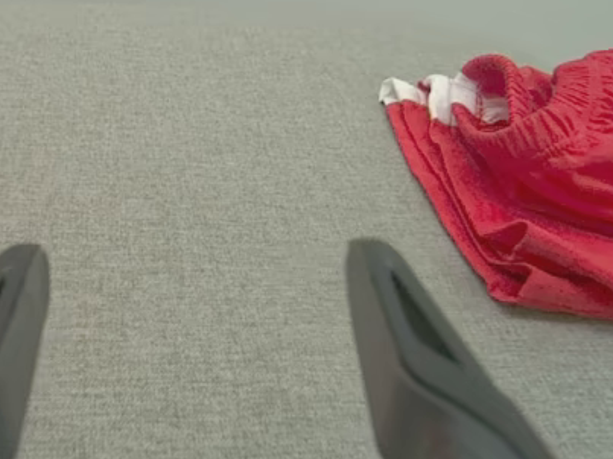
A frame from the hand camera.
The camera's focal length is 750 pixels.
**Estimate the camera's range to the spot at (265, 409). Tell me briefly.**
Maybe 8.6 inches.

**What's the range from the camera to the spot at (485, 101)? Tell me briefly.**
Around 14.4 inches.

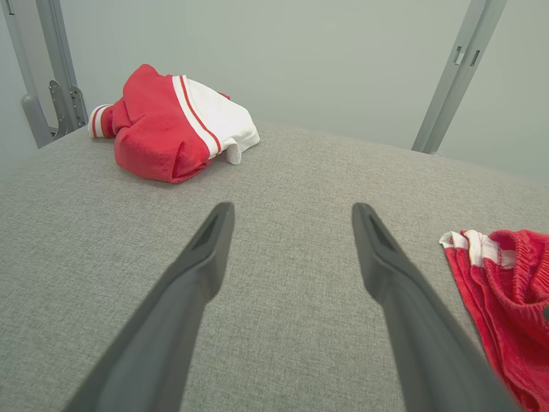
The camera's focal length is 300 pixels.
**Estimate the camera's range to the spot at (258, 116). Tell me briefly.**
Maybe 31.3 inches.

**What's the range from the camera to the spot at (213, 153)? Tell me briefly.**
Around 11.9 inches.

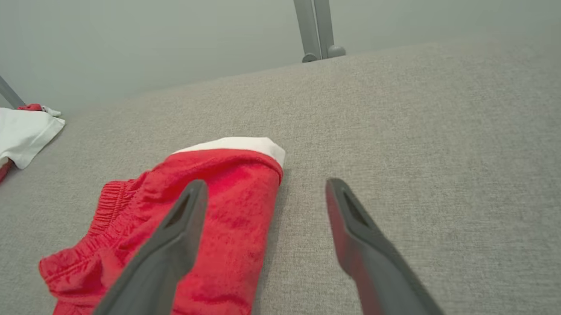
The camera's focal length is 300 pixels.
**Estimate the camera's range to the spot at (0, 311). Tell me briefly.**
Maybe 9.0 inches.

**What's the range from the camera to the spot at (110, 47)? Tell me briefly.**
Around 30.4 inches.

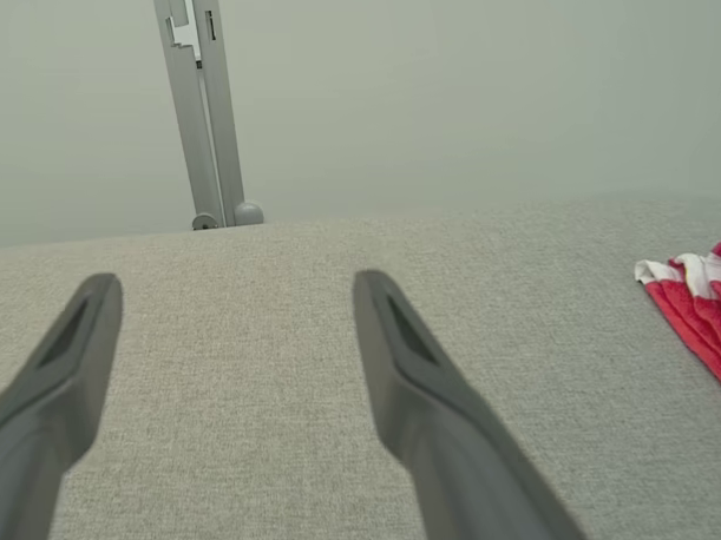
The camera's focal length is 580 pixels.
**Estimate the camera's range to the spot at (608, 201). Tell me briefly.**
Maybe 20.0 inches.

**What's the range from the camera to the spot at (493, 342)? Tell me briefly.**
Around 13.3 inches.

